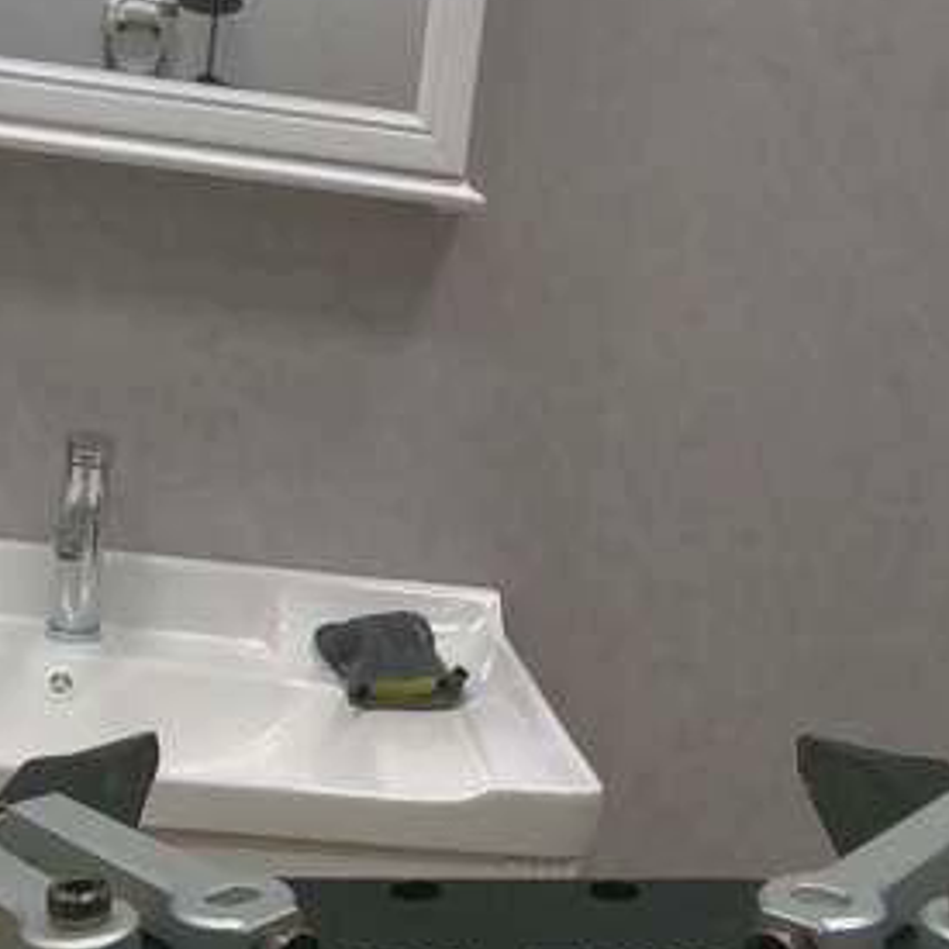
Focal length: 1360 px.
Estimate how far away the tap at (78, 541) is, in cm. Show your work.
Actual size: about 18.5 cm
Edge pixels: (71, 640), (87, 434)
Apparent size = sqrt((87 - 71)^2 + (640 - 434)^2) = 207 px
Depth = focal length * actual size / apparent size = 1360 * 18.5 / 207 = 121.5 cm
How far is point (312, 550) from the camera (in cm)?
125.6
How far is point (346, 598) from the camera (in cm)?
123.7
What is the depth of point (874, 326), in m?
1.274
